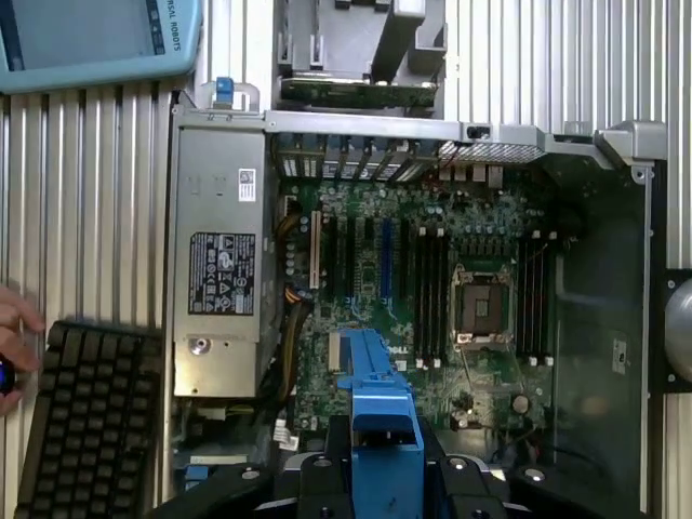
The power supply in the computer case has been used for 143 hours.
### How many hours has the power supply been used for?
The power supply has been used for 143 hours.

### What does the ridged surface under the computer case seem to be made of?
It seems to be made of metal, probably aluminium.

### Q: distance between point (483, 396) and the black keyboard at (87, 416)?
44.5 cm

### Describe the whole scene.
An open desktop computer case lies on a ridged silver surface, with its green circuit board and a metal power supply showing. A blue gripper tool reaches in from the bottom, and a person's fingers can be seen at the left edge. Part of a light blue device with a screen is in the top left corner.

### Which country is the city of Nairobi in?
Nairobi is in Kenya.

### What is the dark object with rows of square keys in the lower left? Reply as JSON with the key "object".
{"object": "keyboard"}

